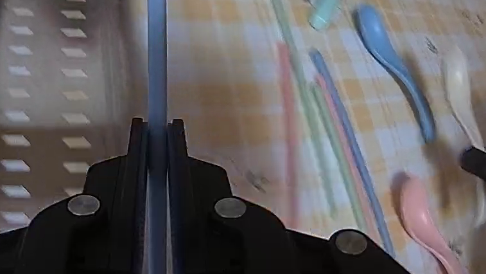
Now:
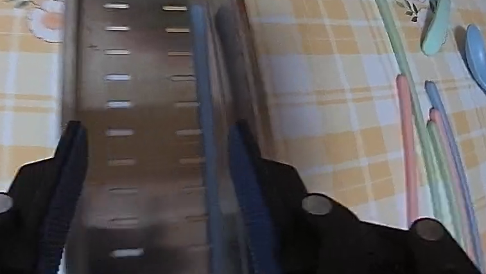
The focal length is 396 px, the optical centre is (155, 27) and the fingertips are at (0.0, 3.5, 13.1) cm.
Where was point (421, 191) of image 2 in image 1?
[302, 145]
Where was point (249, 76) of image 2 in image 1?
[123, 34]
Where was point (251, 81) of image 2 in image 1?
[124, 37]
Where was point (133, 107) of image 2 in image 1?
[32, 54]
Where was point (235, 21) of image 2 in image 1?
out of view
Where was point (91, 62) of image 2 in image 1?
[2, 20]
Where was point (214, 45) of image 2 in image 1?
[106, 12]
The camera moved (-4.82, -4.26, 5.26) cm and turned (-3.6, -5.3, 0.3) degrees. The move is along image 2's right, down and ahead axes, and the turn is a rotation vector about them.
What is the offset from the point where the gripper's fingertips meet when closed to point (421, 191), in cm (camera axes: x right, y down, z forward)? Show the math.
Match in image 1: (302, 145)
Lens distortion: too large to triangulate
Estimated depth: about 20.8 cm
Right of the camera: about 18.1 cm
Down from the camera: about 11.2 cm
From the fingertips = (right, down, depth) - fingertips = (18.1, 11.2, 20.8) - (0.0, 3.5, 13.1) = (18.1, 7.7, 7.7) cm
Between the fingers? no
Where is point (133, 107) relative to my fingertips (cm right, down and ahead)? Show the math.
Match in image 1: (32, 54)
Lens distortion: small
Without the rotation = (32, 54) rotated by (3.6, 5.3, -0.3) degrees = (71, 29)
Shift in y = 29 - 107 = -78 px
Pixels from centre = 29 - 27 = 2 px
Depth = (focal length * move down - pixels from centre * move ahead) / shift = (396 * (-4.26) - 2 * 5.26) / (-78) = (-1686.96 - 10.52) / (-78) = -1697.48 / (-78) = 21.8 cm
Right of the camera = (x - centre x) * depth / focal length = (133 - 155) * 21.8 / 396 = -1.2 cm
Down from the camera = (y - centre y) * depth / focal length = (107 - 27) * 21.8 / 396 = 4.4 cm
From the fingertips = (right, down, depth) - fingertips = (-1.2, 4.4, 21.8) - (0.0, 3.5, 13.1) = (-1.2, 0.9, 8.7) cm
Between the fingers? no
